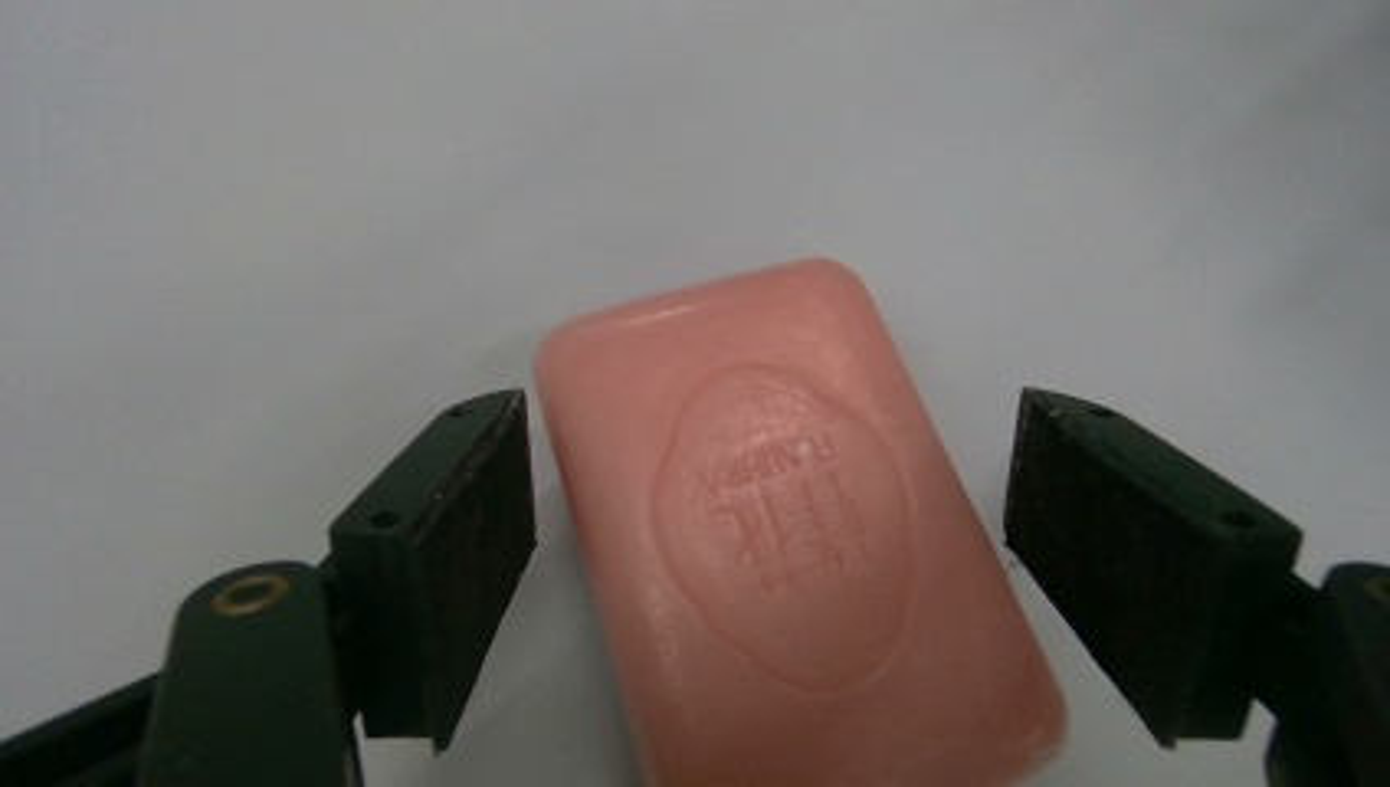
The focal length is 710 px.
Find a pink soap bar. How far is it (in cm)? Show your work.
Pixel: (824, 644)
Edges: (600, 602), (970, 502)
Span in pixels = sqrt((970 - 600)**2 + (602 - 502)**2) = 383 px
Actual span ~ 5.0 cm
Depth = focal length * actual span / span in pixels = 710 * 5.0 / 383 = 9.3 cm
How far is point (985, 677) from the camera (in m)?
0.085
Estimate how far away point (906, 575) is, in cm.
8.9
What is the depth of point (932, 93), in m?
0.158
